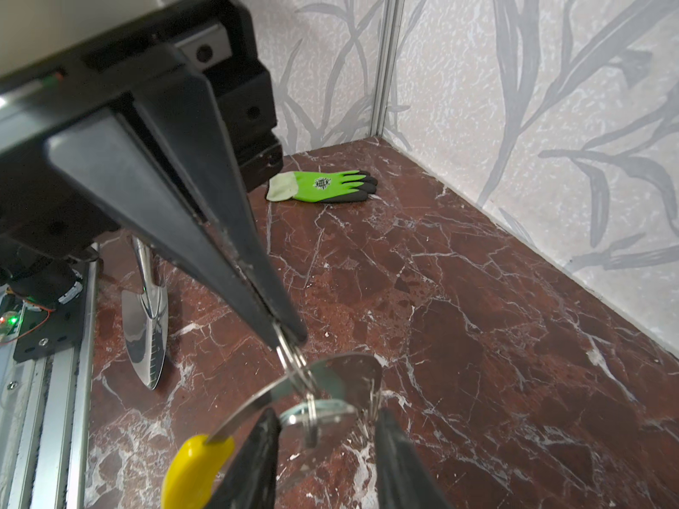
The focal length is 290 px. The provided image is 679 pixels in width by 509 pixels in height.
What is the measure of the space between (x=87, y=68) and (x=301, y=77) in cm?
72.2

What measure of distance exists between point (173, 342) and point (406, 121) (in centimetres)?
73.0

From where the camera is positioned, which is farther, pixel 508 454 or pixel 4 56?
pixel 508 454

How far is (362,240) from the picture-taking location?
21.14 inches

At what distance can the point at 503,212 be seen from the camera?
62.0 centimetres

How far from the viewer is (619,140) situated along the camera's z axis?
44.0cm

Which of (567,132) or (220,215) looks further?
(567,132)

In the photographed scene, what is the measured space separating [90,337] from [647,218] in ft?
2.61

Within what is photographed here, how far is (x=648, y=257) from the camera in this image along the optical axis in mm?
447

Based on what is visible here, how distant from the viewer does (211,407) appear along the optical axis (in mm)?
325

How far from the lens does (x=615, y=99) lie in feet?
1.42

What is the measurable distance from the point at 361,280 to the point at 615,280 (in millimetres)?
408

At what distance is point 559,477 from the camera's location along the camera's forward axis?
310 millimetres

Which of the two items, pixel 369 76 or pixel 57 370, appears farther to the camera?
pixel 369 76

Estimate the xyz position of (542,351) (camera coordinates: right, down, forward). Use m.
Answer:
(0.275, 0.125, 0.407)

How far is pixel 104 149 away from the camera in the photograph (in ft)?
0.23

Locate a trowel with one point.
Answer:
(345, 372)

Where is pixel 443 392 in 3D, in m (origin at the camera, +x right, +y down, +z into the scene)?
(0.127, 0.159, 0.359)
